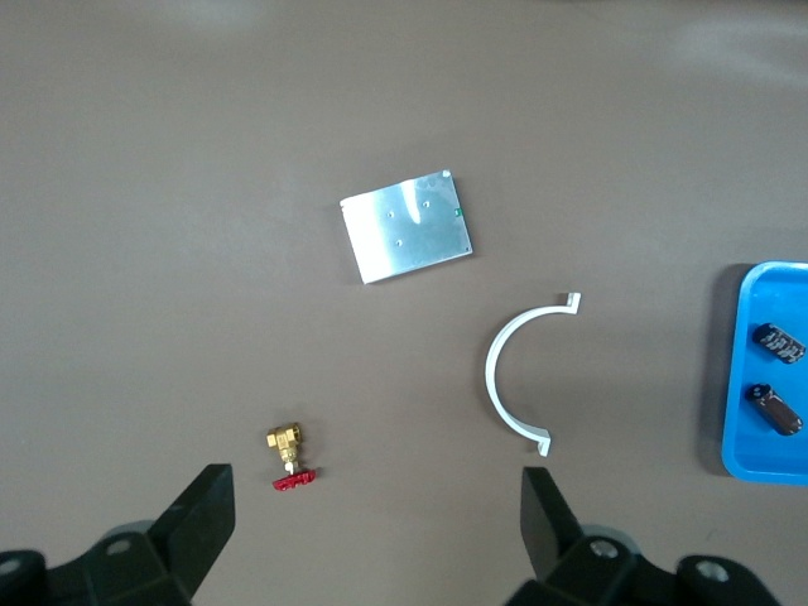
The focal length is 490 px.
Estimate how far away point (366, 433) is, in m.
0.614
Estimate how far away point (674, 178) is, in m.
0.587
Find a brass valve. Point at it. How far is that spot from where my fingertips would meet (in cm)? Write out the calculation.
Where the fingertips would meet: at (377, 493), depth ≈ 16.4 cm
Brass valve: at (292, 456), depth ≈ 59.6 cm
Forward = object depth − fingertip depth = 59.6 − 16.4 = 43.2 cm
Right of the fingertips ≈ -13.1 cm
Down from the fingertips ≈ 11.8 cm
Distance = √(forward² + right² + down²) = √(43.2² + (-13.1)² + 11.8²) = 46.7 cm
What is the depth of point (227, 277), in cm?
60.4
